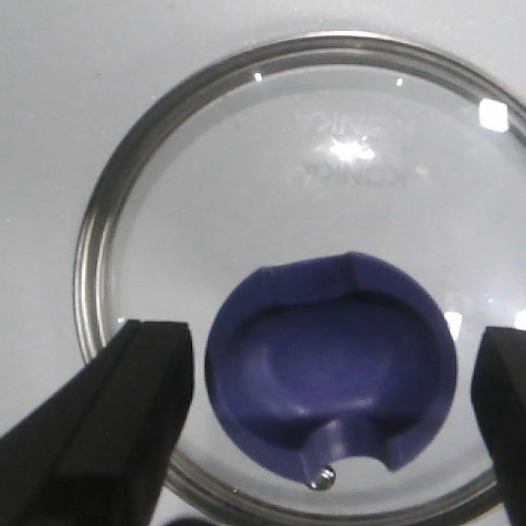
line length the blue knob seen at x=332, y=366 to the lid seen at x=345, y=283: 0.023 m
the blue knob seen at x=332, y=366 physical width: 0.062 m
